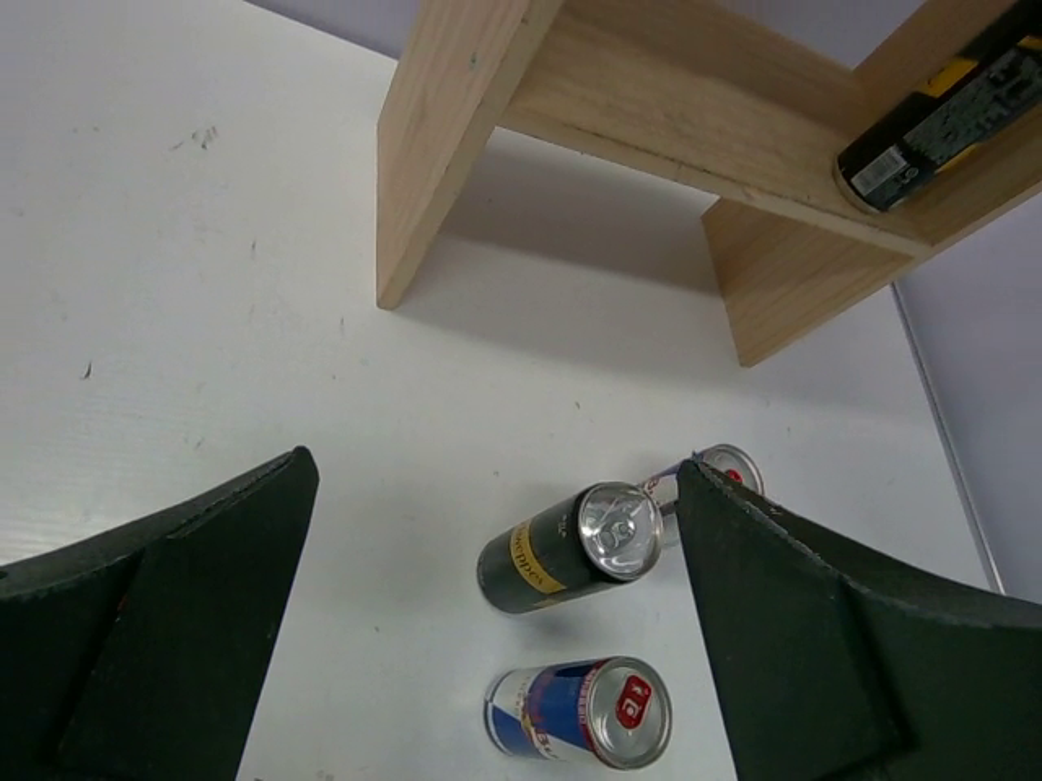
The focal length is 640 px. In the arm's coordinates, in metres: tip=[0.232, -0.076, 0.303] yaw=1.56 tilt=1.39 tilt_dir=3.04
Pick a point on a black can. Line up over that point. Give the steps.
Black can: pixel (989, 85)
Going straight down, the gripper lands at: (291, 628)
Error right in the picture ≈ 0.308 m
Error up in the picture ≈ 0.294 m
Picture right, in the arm's axes = (cos(yaw), sin(yaw)) = (cos(1.56), sin(1.56)) = (0.011, 1.000)
Picture up, in the arm's axes = (-sin(yaw), cos(yaw)) = (-1.000, 0.011)
Move = error right × picture right + error up × picture up = 0.308 × (0.011, 1.000) + 0.294 × (-1.000, 0.011) = (-0.291, 0.311) m
Target = tip + move = (0.232, -0.076) + (-0.291, 0.311) = (-0.059, 0.235) m
Length of the move = √((-0.291)² + 0.311²) = 0.426 m
Already lined up (within 0.02 m)? 0.426 ≥ 0.02, so no
